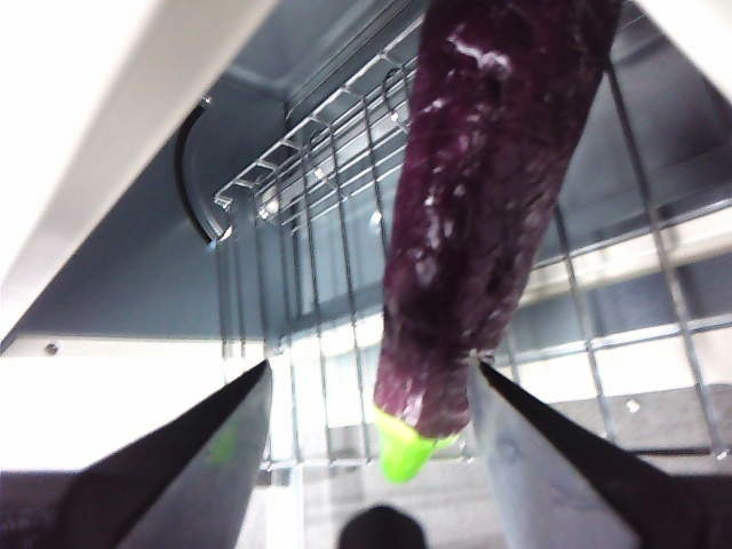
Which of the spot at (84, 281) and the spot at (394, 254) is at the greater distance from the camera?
The spot at (84, 281)
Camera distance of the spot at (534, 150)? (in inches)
About 4.8 inches
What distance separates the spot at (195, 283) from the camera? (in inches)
About 11.6 inches
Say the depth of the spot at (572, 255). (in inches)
About 8.8 inches
